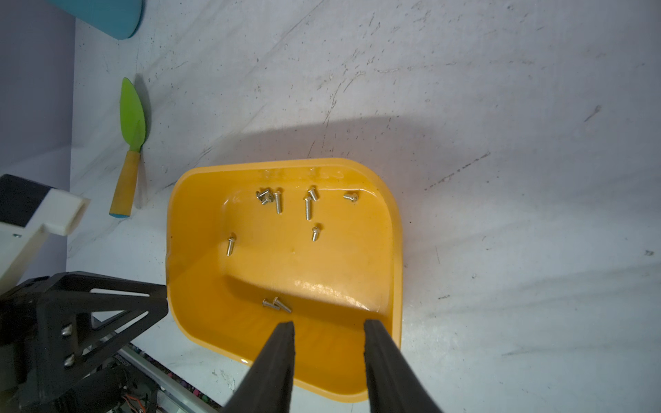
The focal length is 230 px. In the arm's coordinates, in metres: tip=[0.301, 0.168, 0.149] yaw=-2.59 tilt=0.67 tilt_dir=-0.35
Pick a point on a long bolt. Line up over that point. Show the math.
Long bolt: at (279, 201)
Where the gripper would land: (391, 268)
Offset right in the picture ≈ -0.128 m
Offset up in the picture ≈ 0.060 m
Picture right, in the arm's axes = (cos(yaw), sin(yaw)) = (cos(-2.59), sin(-2.59)) = (-0.852, -0.524)
Picture up, in the arm's axes = (-sin(yaw), cos(yaw)) = (0.524, -0.852)
Move = offset right * picture right + offset up * picture up = -0.128 * (-0.852, -0.524) + 0.060 * (0.524, -0.852) = (0.140, 0.016) m
Goal = tip + move = (0.301, 0.168) + (0.140, 0.016) = (0.441, 0.184) m
Distance to move = sqrt(0.140^2 + 0.016^2) = 0.141 m
Lined up before the move (within 0.02 m)? 0.141 >= 0.02, so no
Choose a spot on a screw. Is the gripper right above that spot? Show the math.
Screw: at (232, 238)
Where the gripper would land: (391, 268)
Offset right in the picture ≈ -0.203 m
Offset up in the picture ≈ 0.016 m
Picture right, in the arm's axes = (cos(yaw), sin(yaw)) = (cos(-2.59), sin(-2.59)) = (-0.852, -0.524)
Picture up, in the arm's axes = (-sin(yaw), cos(yaw)) = (0.524, -0.852)
Move = offset right * picture right + offset up * picture up = -0.203 * (-0.852, -0.524) + 0.016 * (0.524, -0.852) = (0.181, 0.093) m
Goal = tip + move = (0.301, 0.168) + (0.181, 0.093) = (0.482, 0.261) m
Distance to move = sqrt(0.181^2 + 0.093^2) = 0.203 m
Lined up (within 0.02 m)? 0.203 >= 0.02, so no
